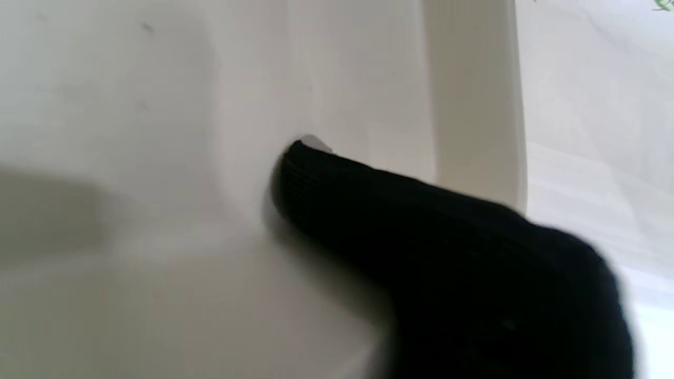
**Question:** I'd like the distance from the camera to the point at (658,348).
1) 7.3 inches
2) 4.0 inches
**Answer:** 1

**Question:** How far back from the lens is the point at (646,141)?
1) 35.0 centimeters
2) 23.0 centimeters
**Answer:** 2

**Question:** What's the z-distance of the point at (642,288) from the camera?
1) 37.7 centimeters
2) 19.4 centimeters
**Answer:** 2

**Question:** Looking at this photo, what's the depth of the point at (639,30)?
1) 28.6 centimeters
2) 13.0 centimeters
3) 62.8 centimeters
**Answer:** 1

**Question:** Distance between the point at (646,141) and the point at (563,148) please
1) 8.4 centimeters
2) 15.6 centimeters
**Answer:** 1

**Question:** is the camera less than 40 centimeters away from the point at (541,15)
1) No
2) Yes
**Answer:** 2

